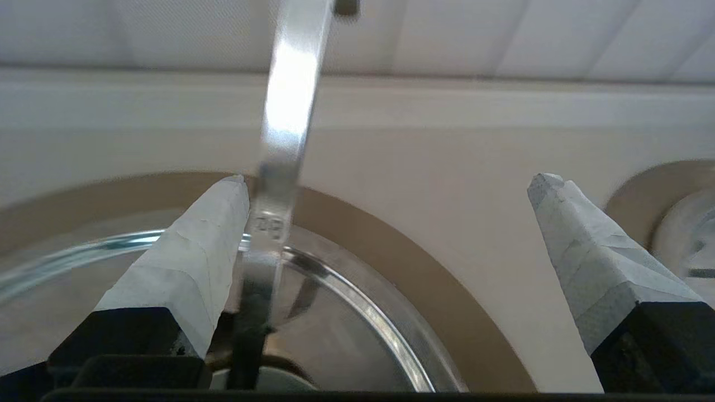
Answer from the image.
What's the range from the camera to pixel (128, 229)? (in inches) ~7.5 inches
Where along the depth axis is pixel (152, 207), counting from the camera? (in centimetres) ~20.1 centimetres
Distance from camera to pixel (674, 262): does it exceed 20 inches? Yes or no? no
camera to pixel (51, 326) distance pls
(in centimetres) ~16.4 centimetres
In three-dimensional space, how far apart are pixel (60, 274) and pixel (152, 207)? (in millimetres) ~52 millimetres
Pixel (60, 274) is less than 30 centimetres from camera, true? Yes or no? yes
